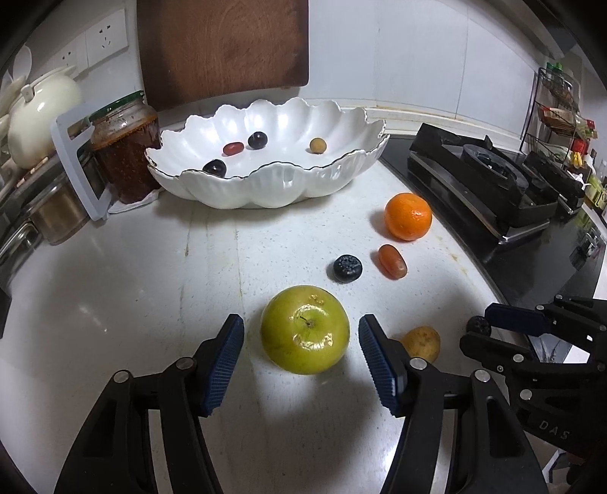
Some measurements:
If someone pokes the right side of the green apple from the camera's perspective, does it slide closer or farther with respect to the orange seen at [408, 217]?
farther

Someone behind the camera is looking at the green apple. Which way should they turn their head to see the orange seen at [408, 217], right or left?
right

Does the green apple need a smaller clear spot on the shelf than the blueberry before the robot sets it down?
no

Which would you need a bigger bag to carry, the green apple or the blueberry?
the green apple

